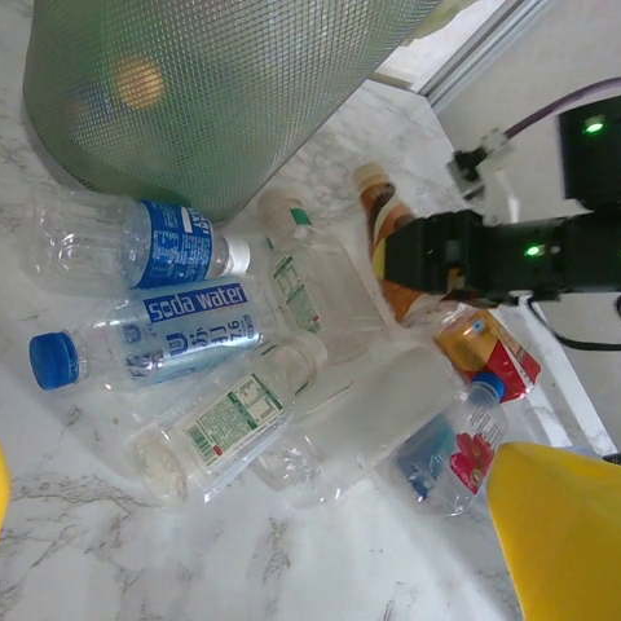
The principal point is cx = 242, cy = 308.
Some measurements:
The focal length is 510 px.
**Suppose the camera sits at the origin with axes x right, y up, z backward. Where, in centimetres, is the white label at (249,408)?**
(0.4, -6.1, -31.2)

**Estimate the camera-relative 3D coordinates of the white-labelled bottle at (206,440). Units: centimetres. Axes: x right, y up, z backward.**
(-2.1, -7.5, -28.6)

